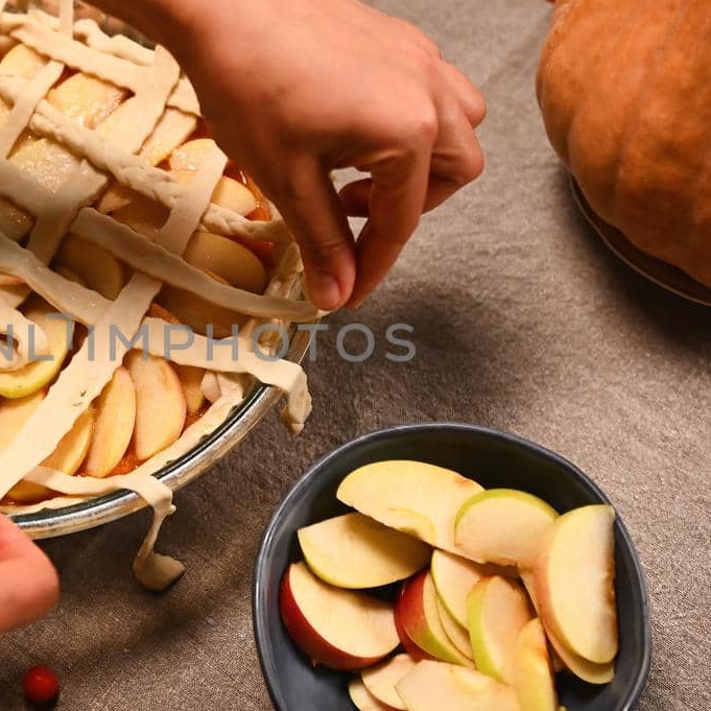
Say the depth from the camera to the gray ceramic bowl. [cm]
61.9 centimetres.
